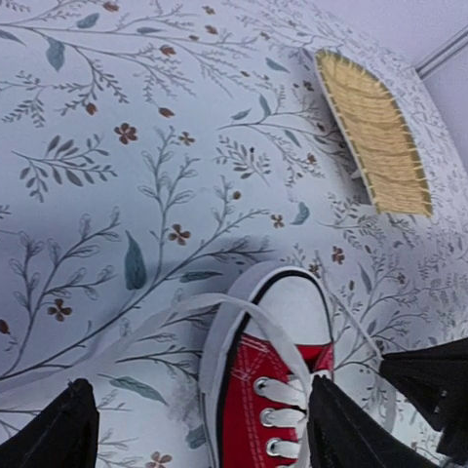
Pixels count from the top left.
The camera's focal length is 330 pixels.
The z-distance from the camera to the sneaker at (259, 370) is 15.5 centimeters.
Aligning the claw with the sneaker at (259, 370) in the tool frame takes 2.8 centimeters right and 4.3 centimeters down.
